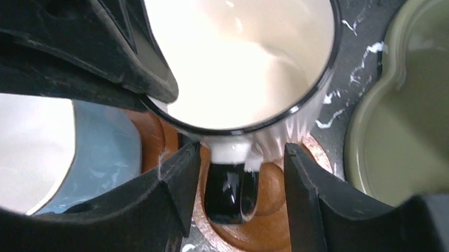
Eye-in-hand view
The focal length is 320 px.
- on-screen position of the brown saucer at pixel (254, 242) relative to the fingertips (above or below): Below.
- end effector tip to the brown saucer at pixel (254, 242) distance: 4.5 in.
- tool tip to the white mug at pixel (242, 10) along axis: 2.3 in.
